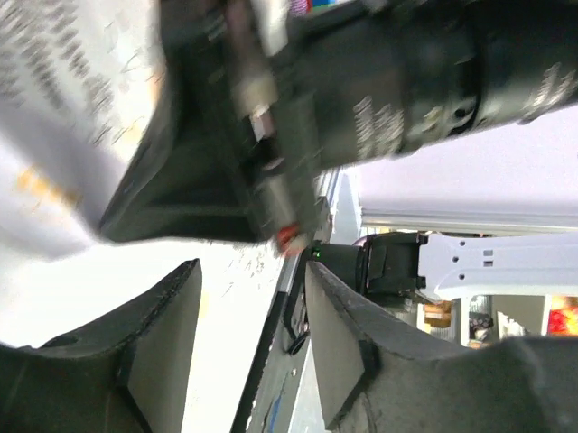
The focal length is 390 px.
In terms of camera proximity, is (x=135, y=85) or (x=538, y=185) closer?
(x=135, y=85)

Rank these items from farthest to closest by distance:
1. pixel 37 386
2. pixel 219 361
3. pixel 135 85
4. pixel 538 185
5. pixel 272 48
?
pixel 538 185 > pixel 219 361 > pixel 135 85 > pixel 272 48 > pixel 37 386

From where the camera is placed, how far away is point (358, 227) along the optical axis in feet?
2.750

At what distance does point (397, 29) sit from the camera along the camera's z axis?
12.0 cm

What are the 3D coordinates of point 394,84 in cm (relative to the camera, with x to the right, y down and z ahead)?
(3.2, -4.0, 12.2)

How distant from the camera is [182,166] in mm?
144

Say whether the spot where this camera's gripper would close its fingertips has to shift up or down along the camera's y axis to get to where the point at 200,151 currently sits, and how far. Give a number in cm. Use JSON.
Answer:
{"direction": "up", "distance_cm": 4.4}

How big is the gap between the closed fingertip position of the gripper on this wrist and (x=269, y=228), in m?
0.017

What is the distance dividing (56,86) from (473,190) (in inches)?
29.80

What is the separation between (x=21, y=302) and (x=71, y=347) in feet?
0.363

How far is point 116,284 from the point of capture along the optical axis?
19.6 centimetres

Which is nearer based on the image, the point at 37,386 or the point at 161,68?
the point at 37,386

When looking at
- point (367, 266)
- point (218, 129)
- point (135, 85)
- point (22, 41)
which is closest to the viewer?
point (218, 129)

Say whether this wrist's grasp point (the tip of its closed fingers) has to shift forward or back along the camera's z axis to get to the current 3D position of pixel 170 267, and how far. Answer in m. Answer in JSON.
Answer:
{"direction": "forward", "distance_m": 0.091}

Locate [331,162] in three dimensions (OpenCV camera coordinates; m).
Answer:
(0.014, -0.019, 0.137)

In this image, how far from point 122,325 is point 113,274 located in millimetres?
125

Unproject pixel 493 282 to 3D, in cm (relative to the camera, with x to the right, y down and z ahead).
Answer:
(18.9, 6.2, 37.6)

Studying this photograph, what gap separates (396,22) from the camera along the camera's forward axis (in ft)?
0.395

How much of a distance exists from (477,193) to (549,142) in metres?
0.147

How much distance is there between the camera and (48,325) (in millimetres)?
158

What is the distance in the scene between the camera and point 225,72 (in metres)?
0.103

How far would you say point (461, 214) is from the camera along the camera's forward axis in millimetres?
804

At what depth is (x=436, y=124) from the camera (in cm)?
13.2

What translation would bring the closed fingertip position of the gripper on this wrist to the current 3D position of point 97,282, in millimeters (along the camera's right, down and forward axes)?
(-80, 12, 35)

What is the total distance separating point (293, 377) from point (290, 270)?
5.30 inches

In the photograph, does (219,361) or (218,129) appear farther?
(219,361)

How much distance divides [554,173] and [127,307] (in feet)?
2.586
